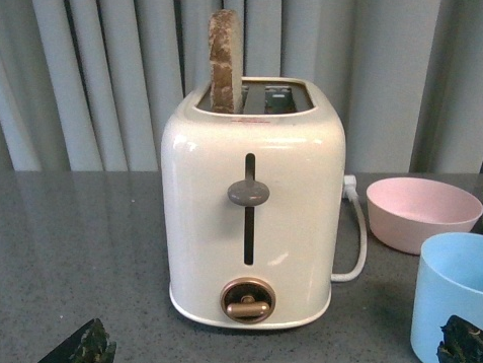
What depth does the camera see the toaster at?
24.6 centimetres.

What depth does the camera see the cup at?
30.1 centimetres.

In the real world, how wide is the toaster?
11.9 centimetres or so.

